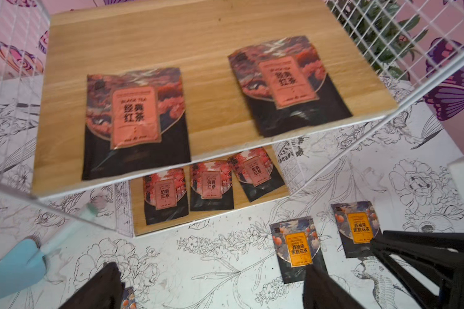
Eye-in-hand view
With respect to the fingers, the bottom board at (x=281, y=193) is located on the right.
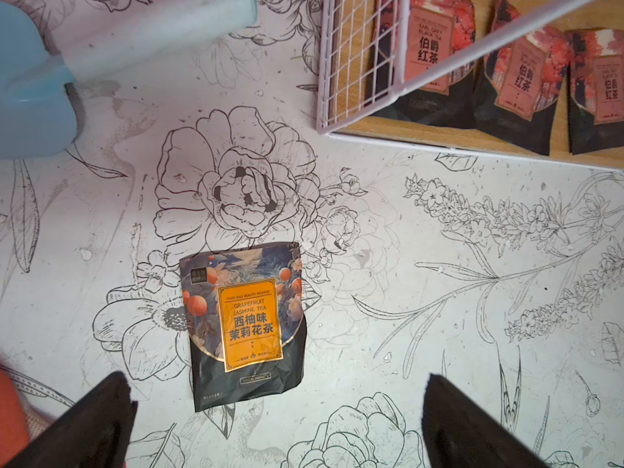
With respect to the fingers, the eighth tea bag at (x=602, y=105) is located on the right.
